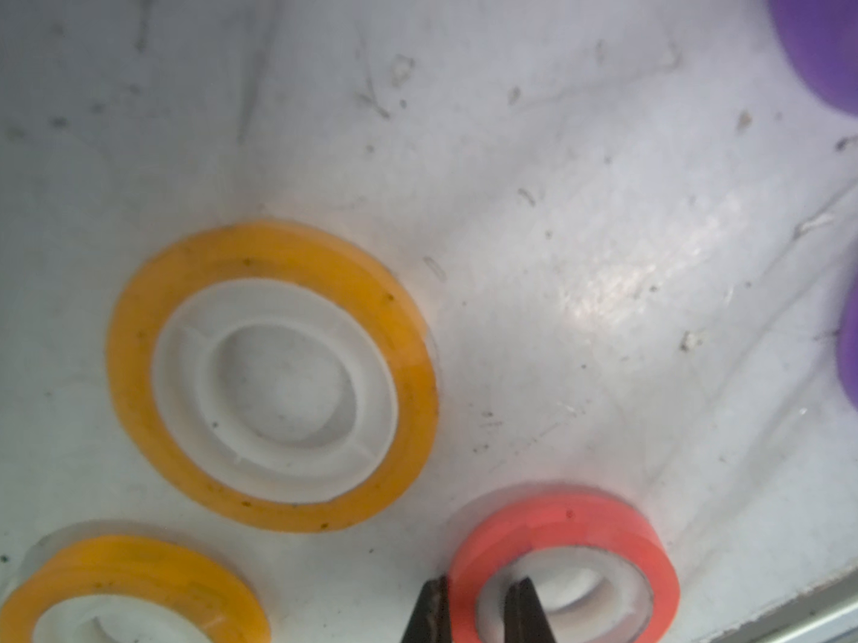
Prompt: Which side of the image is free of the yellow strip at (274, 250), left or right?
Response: Right

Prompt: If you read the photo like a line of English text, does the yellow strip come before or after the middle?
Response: Before

